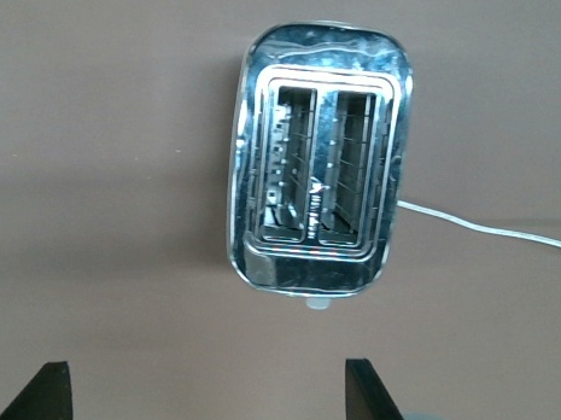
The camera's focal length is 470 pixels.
**Question:** Across, is the toaster bigger than 0.25 metres?
**Answer:** no

**Question:** Please tell me the depth of the toaster as seen from the camera. (in meters) Round it.
**Answer:** roughly 0.42 metres

**Question:** In the real world, how long is the toaster? (in meters) Round it.
**Answer:** roughly 0.25 metres

